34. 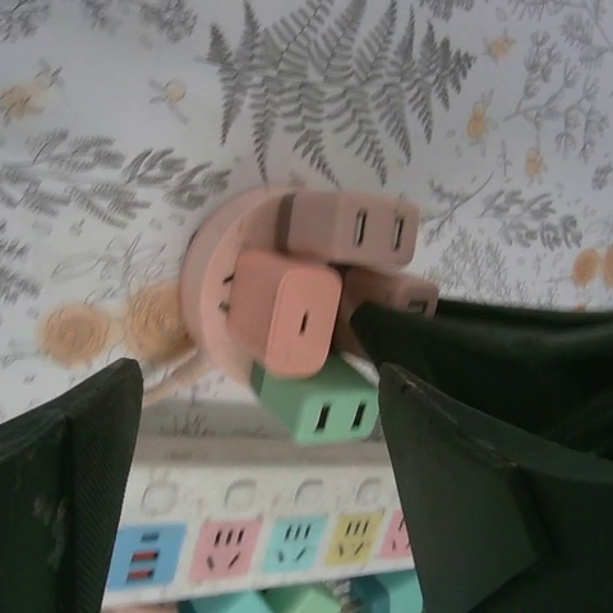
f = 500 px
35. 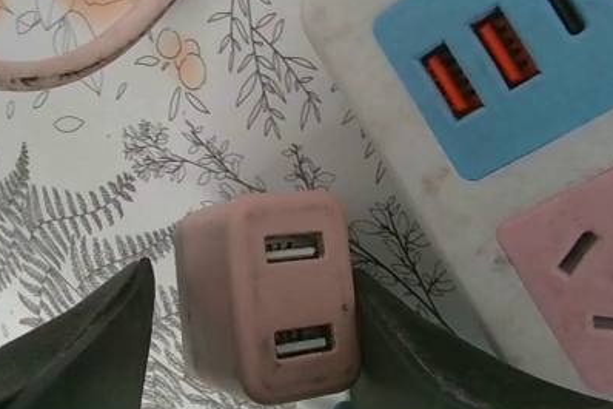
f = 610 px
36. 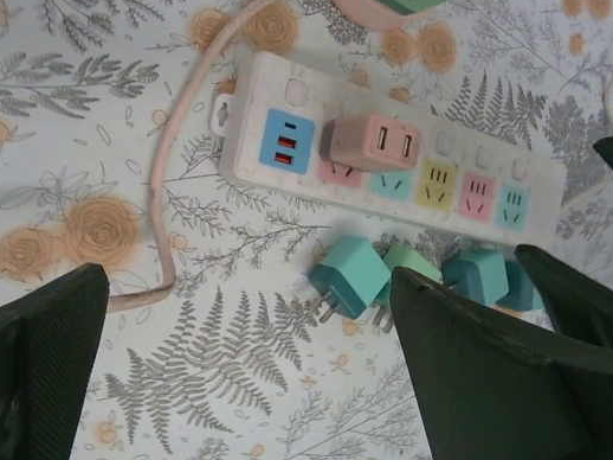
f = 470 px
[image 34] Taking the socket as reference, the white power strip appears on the left side in the photo.
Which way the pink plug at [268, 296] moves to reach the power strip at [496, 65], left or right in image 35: right.
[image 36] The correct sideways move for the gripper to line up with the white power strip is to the right.
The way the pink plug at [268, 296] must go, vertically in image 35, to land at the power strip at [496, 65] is up.
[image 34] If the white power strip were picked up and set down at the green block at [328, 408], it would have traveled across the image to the right.
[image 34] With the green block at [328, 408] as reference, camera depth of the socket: farther.
